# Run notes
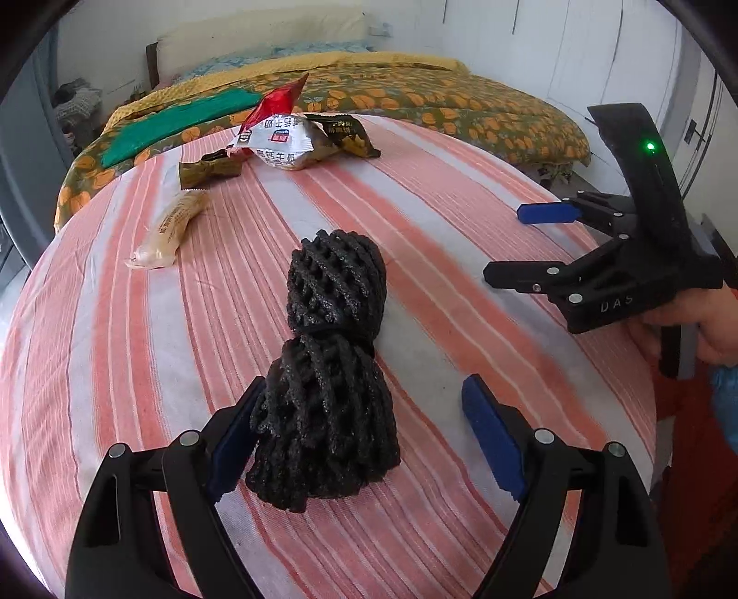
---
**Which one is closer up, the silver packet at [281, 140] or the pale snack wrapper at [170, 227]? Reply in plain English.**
Comparing the silver packet at [281, 140] and the pale snack wrapper at [170, 227], the smaller distance from the camera belongs to the pale snack wrapper.

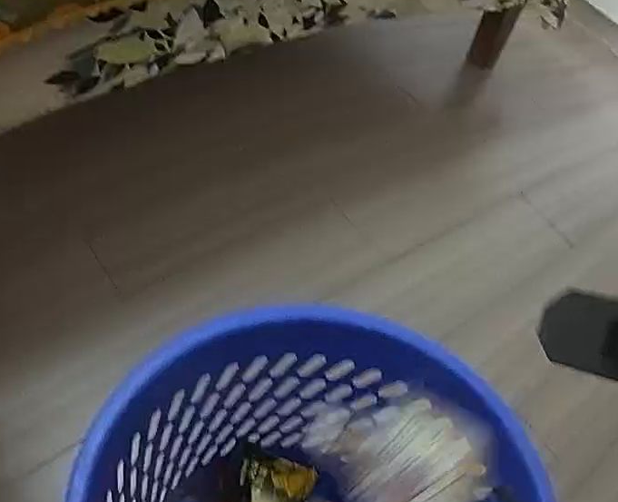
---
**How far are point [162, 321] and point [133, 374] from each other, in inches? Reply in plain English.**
As the crow flies, point [162, 321] to point [133, 374] is 12.5 inches.

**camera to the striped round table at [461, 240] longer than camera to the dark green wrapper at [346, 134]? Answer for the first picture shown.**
No.

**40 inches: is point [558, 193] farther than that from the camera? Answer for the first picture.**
Yes.

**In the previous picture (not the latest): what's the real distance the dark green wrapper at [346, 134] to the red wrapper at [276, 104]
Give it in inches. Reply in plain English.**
As the crow flies, the dark green wrapper at [346, 134] to the red wrapper at [276, 104] is 3.1 inches.

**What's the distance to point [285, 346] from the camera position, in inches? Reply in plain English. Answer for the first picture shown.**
Point [285, 346] is at a depth of 3.8 inches.

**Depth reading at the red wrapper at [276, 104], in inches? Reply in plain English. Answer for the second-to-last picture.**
The distance between the lens and the red wrapper at [276, 104] is 8.4 inches.

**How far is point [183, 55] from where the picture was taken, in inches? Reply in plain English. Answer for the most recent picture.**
The distance from the camera to point [183, 55] is 23.3 inches.

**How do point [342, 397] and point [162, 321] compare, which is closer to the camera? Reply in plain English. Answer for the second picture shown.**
In the comparison between point [342, 397] and point [162, 321], the closer to the camera is point [342, 397].

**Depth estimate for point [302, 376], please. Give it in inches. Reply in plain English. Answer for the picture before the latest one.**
Point [302, 376] sits 3.4 inches from the camera.

